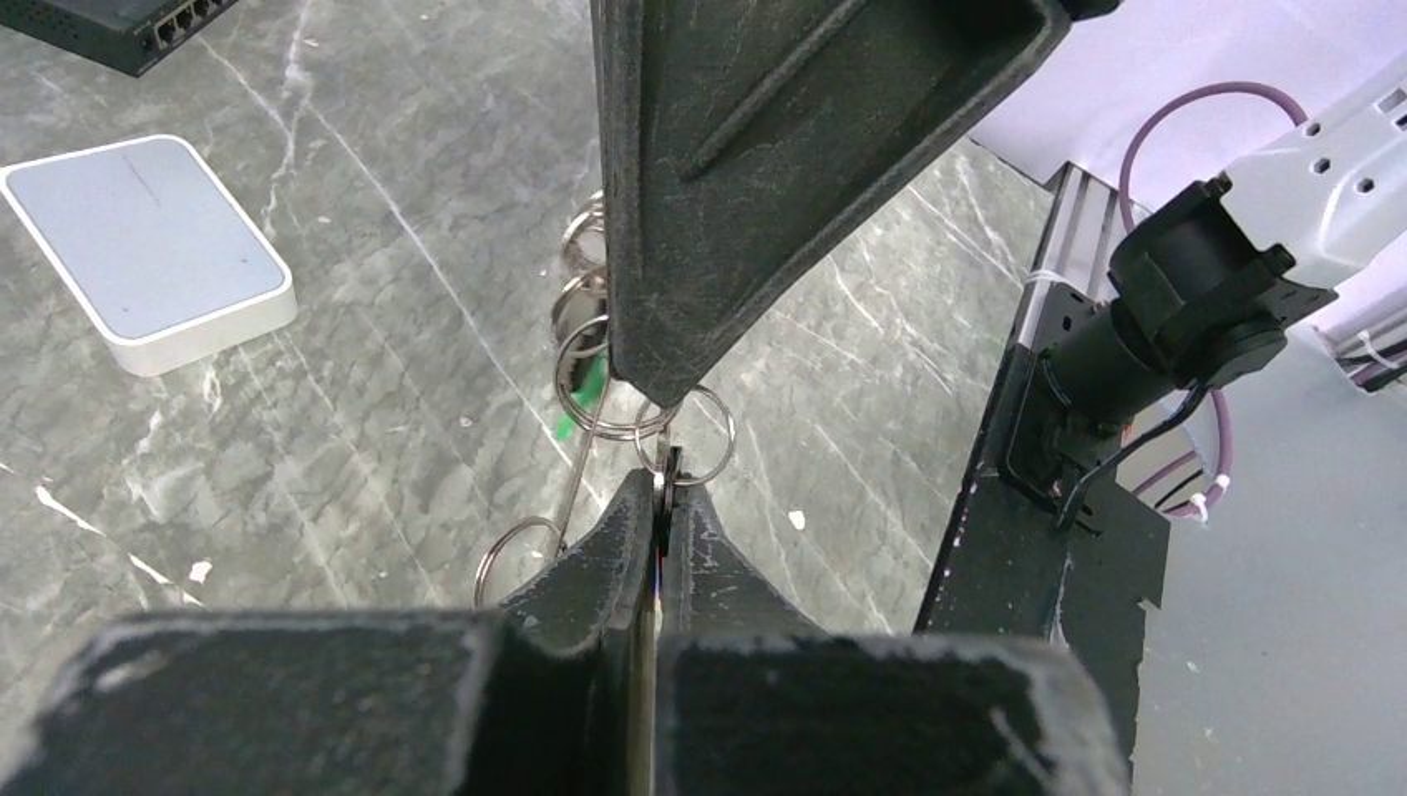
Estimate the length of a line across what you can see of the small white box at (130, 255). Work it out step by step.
Real size ≈ 7.3 cm
Opposite edges: (73, 295), (227, 190)
Apparent size = sqrt((227 - 73)^2 + (295 - 190)^2) = 186 px
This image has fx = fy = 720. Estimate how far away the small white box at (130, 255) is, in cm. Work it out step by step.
Distance = focal length * real size / apparent size = 720 * 7.3 / 186 = 28.3 cm
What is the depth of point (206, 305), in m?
0.283
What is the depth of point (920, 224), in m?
0.515
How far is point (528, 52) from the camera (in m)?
0.472
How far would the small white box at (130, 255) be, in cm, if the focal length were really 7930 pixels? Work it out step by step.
Distance = focal length * real size / apparent size = 7930 * 7.3 / 186 = 311.2 cm
